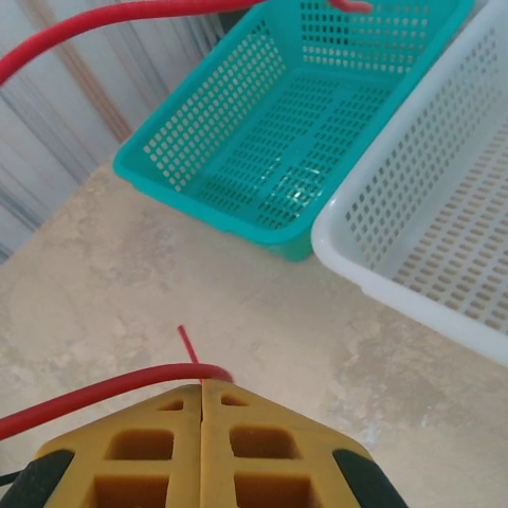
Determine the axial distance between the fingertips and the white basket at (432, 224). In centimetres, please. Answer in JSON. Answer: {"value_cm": 30.3}
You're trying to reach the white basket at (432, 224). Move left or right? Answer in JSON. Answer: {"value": "right"}
